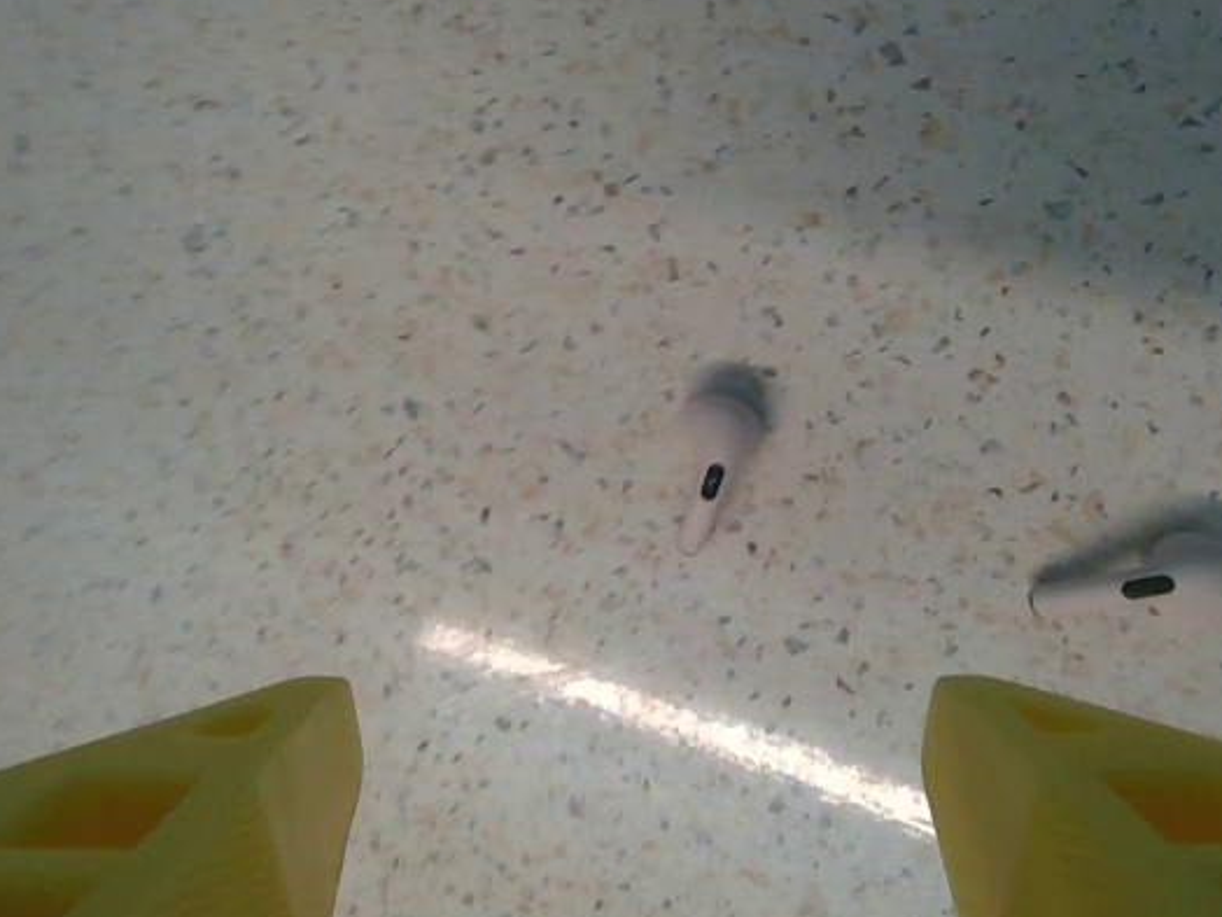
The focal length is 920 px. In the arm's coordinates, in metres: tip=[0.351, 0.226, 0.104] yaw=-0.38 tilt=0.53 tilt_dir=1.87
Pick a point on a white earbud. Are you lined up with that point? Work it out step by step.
White earbud: at (1190, 582)
Going straight down, the gripper lands at: (798, 532)
Offset right in the picture ≈ 0.065 m
Offset up in the picture ≈ -0.001 m
Picture right, in the arm's axes = (cos(yaw), sin(yaw)) = (cos(-0.38), sin(-0.38)) = (0.929, -0.371)
Picture up, in the arm's axes = (-sin(yaw), cos(yaw)) = (0.371, 0.929)
Move = offset right × picture right + offset up × picture up = 0.065 × (0.929, -0.371) + (-0.001) × (0.371, 0.929) = (0.060, -0.025) m
Target = tip + move = (0.351, 0.226) + (0.060, -0.025) = (0.411, 0.201) m
Distance to move = √(0.060² + (-0.025)²) = 0.065 m
Lined up (within 0.02 m)? 0.065 ≥ 0.02, so no
